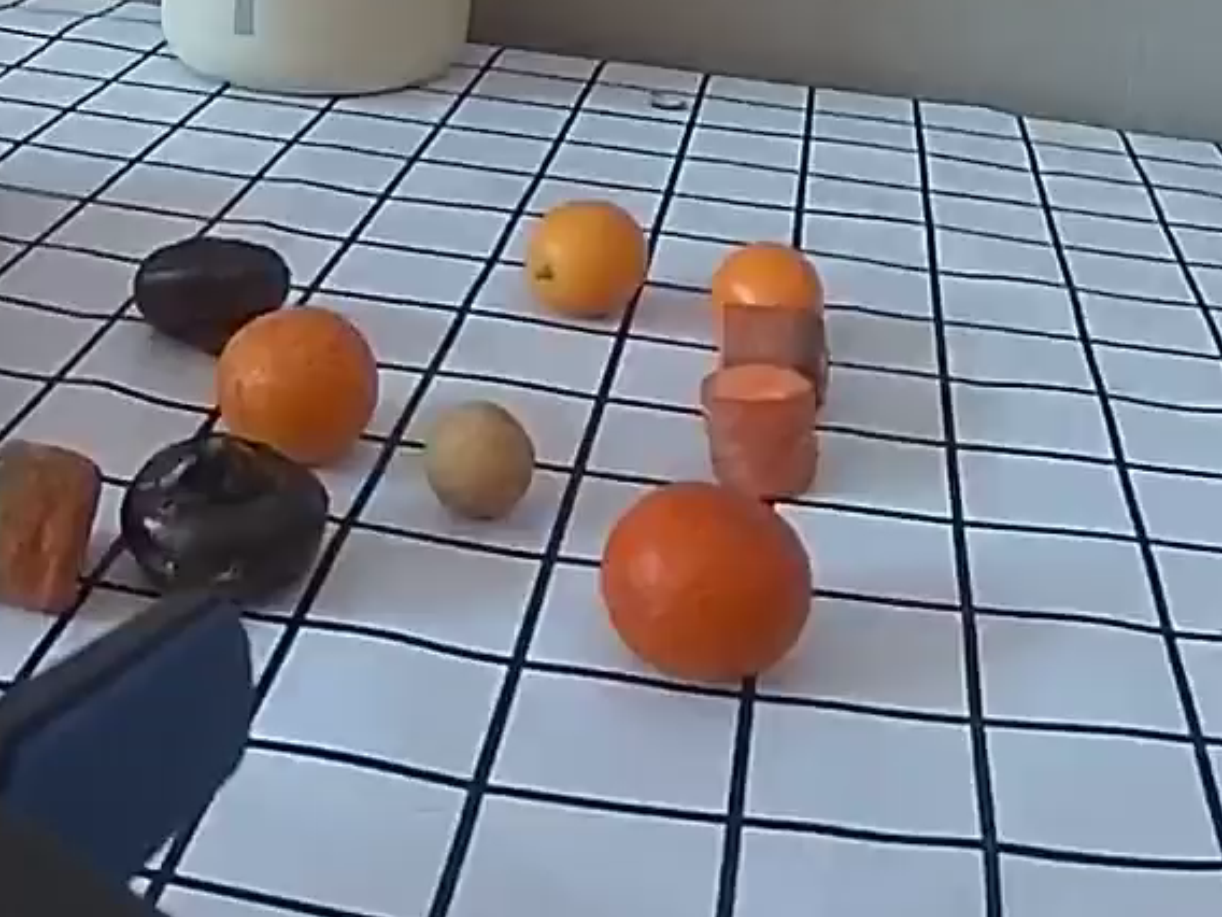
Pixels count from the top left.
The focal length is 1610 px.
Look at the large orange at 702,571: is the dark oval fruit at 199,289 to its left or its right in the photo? left
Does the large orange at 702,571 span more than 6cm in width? no
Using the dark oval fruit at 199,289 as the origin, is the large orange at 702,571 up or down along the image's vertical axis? down
